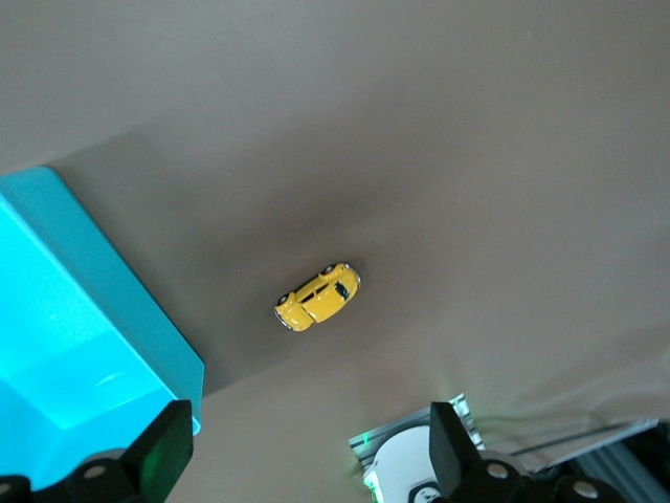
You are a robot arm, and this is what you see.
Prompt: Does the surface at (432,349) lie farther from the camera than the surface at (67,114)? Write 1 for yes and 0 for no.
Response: 1

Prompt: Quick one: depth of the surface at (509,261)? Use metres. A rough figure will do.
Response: 0.53 m

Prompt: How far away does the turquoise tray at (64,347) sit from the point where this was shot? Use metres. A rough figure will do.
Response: 0.50 m

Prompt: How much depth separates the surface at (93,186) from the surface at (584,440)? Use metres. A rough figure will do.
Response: 0.31 m

